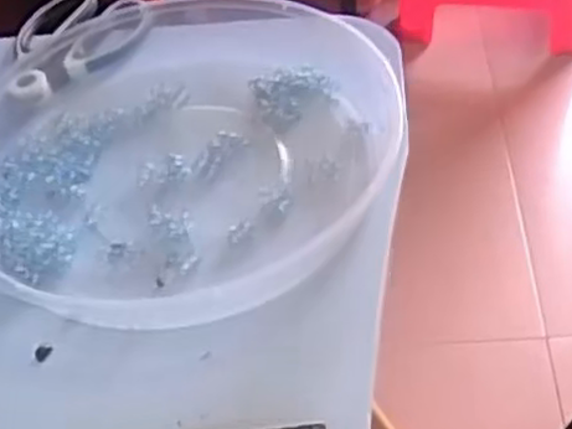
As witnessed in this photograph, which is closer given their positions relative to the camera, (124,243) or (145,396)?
(145,396)

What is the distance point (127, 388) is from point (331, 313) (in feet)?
0.319

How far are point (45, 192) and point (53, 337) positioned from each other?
96 mm

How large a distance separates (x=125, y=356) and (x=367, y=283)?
0.115 metres

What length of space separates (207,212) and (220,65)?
137 millimetres

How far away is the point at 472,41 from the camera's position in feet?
5.940

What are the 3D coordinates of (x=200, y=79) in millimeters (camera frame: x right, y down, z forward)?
(-52, -82, 534)

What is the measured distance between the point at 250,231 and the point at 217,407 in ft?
0.303

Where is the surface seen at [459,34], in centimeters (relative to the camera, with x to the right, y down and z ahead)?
(36.9, -38.4, 182.7)

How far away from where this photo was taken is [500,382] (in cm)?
116.2

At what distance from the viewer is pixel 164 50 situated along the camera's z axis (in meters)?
0.565

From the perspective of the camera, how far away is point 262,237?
43.4 centimetres

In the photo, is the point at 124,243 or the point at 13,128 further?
the point at 13,128

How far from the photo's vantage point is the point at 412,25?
1800 millimetres

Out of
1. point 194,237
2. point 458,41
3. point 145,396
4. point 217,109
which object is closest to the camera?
point 145,396

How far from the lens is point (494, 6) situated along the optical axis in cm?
178.9

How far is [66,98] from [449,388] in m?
0.776

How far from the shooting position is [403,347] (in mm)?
1219

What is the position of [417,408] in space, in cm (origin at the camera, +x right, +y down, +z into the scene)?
(17.1, 25.1, 113.4)

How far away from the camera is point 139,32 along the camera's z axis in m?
0.567

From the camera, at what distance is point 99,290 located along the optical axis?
1.403ft

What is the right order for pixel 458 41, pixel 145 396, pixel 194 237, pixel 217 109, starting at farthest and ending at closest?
pixel 458 41, pixel 217 109, pixel 194 237, pixel 145 396
